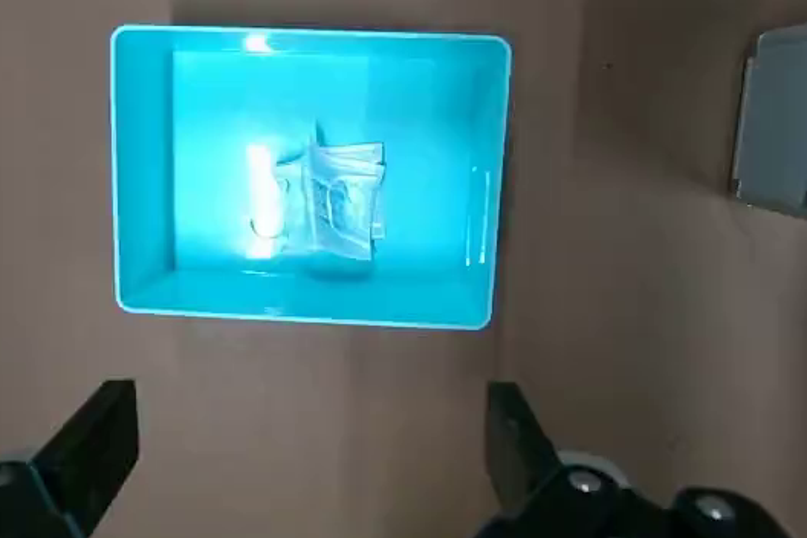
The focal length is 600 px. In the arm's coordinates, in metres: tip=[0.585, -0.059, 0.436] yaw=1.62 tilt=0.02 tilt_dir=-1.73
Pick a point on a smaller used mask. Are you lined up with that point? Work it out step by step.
Smaller used mask: at (341, 200)
Where the gripper would land: (355, 198)
Gap right in the picture ≈ -0.014 m
Gap up in the picture ≈ -0.002 m
Picture right, in the arm's axes = (cos(yaw), sin(yaw)) = (cos(1.62), sin(1.62)) = (-0.049, 0.999)
Picture up, in the arm's axes = (-sin(yaw), cos(yaw)) = (-0.999, -0.049)
Move = gap right · picture right + gap up · picture up = -0.014 · (-0.049, 0.999) + (-0.002) · (-0.999, -0.049) = (0.003, -0.014) m
Goal = tip + move = (0.585, -0.059) + (0.003, -0.014) = (0.588, -0.073) m
Distance to move = √(0.003² + (-0.014)²) = 0.014 m
Lined up (within 0.02 m)? 0.014 < 0.02, so yes
